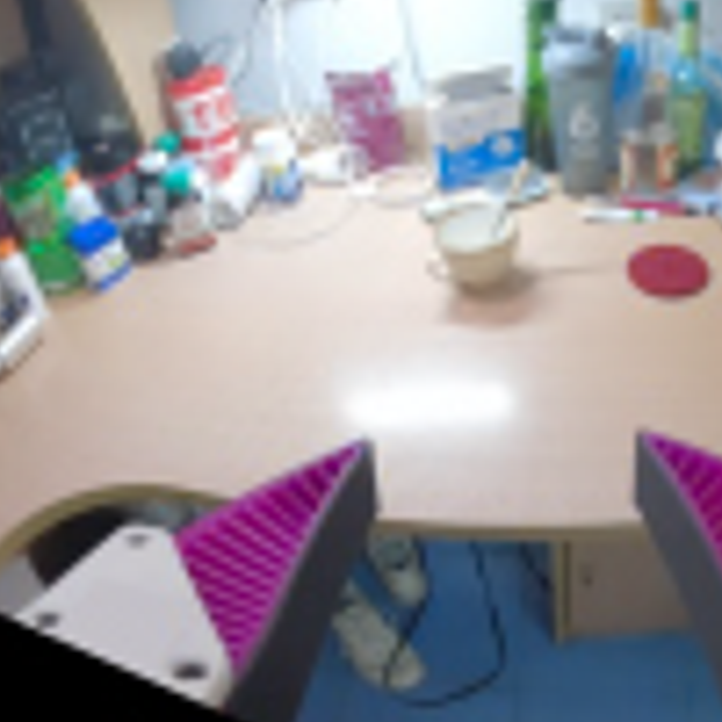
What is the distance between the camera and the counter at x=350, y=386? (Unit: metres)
0.625m.

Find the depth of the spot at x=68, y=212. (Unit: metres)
0.813m.

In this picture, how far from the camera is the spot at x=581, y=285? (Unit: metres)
0.659m.

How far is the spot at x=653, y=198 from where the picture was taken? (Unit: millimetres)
738mm.

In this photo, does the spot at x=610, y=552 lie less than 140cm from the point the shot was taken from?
Yes.

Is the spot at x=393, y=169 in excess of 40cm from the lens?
Yes.

